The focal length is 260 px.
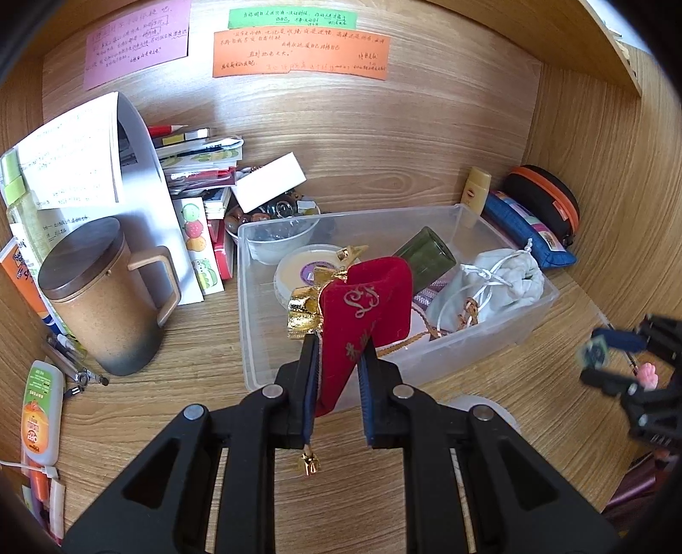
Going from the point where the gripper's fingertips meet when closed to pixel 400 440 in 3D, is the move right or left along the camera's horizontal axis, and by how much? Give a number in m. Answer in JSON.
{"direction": "right", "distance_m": 0.018}

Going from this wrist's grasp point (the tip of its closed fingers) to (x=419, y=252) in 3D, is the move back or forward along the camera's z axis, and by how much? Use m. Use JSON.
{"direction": "forward", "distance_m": 0.070}

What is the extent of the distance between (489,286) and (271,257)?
0.651 ft

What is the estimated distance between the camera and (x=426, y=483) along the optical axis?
42mm

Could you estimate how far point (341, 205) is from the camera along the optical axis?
0.361m

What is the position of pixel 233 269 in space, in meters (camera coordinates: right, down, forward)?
(-0.124, -0.006, 0.284)

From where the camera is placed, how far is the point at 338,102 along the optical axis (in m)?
0.268

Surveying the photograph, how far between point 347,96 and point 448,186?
0.225 metres

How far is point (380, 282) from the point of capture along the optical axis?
0.114 meters

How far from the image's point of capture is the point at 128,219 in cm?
16.2

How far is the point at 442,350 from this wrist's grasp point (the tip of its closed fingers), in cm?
6.3

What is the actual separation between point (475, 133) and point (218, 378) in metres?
0.471

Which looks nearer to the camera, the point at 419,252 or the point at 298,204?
the point at 419,252

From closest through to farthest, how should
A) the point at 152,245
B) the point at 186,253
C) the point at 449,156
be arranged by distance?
1. the point at 152,245
2. the point at 186,253
3. the point at 449,156

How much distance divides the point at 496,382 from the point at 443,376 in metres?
0.056

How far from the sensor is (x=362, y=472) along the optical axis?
5.50 inches

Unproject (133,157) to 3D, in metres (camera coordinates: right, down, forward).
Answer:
(-0.147, -0.083, 0.127)

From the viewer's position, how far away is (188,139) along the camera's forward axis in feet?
0.656

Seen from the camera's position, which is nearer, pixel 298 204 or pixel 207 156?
pixel 207 156

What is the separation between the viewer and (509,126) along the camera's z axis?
13.25 inches

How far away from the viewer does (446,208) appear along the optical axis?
279 mm

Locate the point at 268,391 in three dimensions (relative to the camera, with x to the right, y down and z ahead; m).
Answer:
(-0.024, 0.038, 0.078)

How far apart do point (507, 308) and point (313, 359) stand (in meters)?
0.151

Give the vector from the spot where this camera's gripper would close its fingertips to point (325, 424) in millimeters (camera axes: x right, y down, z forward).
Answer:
(-11, 73, 37)

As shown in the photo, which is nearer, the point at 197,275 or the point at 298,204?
the point at 197,275

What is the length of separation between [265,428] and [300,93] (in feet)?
1.035

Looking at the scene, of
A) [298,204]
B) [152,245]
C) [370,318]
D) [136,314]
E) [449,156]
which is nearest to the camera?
[370,318]
